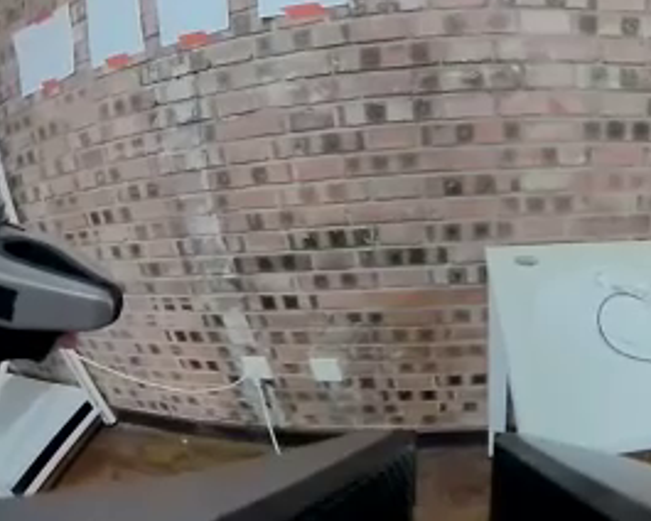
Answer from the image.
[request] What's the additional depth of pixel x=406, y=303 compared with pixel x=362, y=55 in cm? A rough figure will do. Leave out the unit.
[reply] 22
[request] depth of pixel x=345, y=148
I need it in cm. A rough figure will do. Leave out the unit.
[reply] 87
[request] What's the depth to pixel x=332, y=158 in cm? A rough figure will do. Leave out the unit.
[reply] 89
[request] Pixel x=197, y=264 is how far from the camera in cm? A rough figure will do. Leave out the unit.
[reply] 115
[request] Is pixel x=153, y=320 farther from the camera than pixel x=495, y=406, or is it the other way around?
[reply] pixel x=153, y=320
